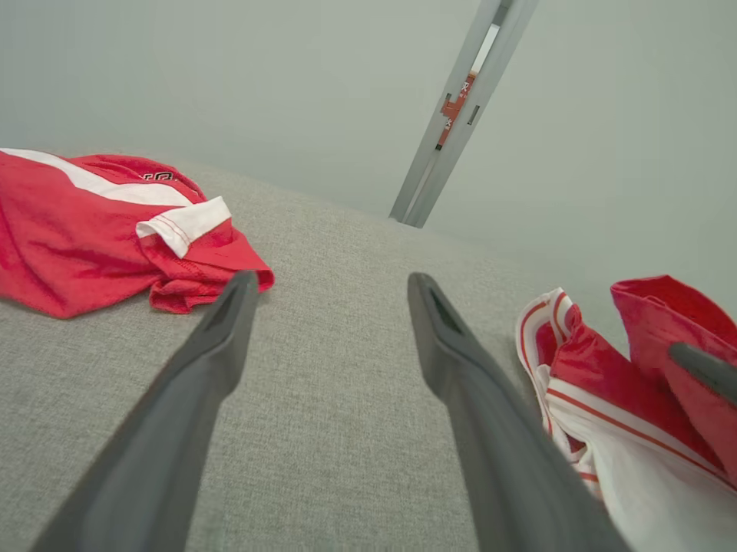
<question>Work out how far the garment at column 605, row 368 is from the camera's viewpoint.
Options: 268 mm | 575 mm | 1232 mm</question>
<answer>268 mm</answer>
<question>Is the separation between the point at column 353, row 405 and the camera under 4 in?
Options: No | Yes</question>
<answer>No</answer>
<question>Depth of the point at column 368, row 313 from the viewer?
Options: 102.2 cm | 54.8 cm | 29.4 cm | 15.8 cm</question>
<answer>29.4 cm</answer>
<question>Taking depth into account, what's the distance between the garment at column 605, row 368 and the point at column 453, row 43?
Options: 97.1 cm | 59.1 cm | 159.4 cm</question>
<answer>59.1 cm</answer>
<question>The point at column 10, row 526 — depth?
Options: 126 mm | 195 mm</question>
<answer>126 mm</answer>
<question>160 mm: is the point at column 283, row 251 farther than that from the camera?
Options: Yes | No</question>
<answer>Yes</answer>
